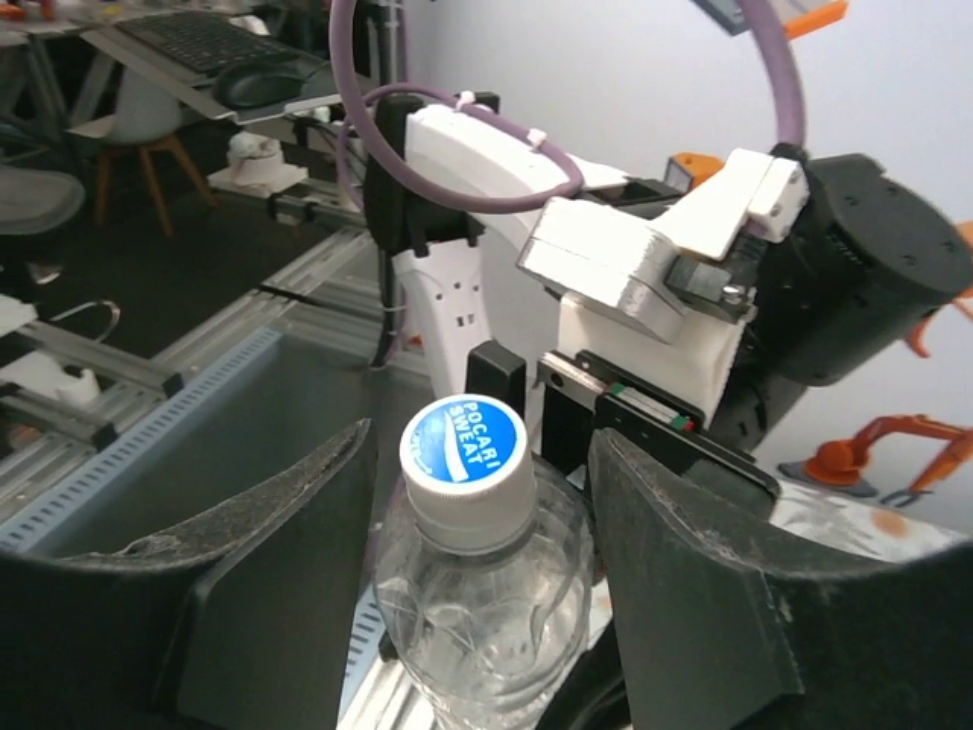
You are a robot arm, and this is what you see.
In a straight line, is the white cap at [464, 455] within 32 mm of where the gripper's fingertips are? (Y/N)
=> Y.
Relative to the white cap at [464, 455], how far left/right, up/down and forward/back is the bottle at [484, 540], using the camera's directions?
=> Right 4 mm; down 20 mm; forward 3 mm.
